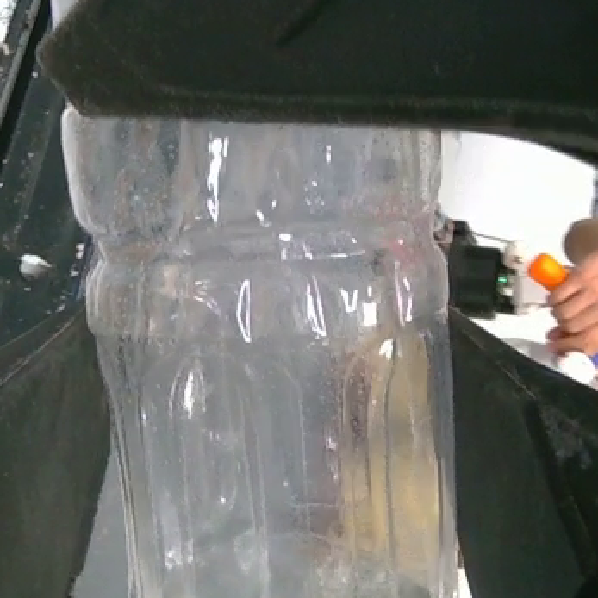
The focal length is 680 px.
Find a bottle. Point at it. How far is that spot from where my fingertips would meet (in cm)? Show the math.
Where the fingertips would meet: pixel (269, 315), depth ≈ 14.9 cm
Bottle: pixel (267, 280), depth ≈ 10.5 cm
Forward = object depth − fingertip depth = 10.5 − 14.9 = -4.4 cm
Right of the fingertips ≈ 0.0 cm
Down from the fingertips ≈ -1.1 cm
Distance = √(forward² + right² + down²) = √((-4.4)² + 0.0² + (-1.1)²) = 4.5 cm
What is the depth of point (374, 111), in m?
0.083
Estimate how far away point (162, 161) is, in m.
0.110
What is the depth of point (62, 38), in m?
0.095
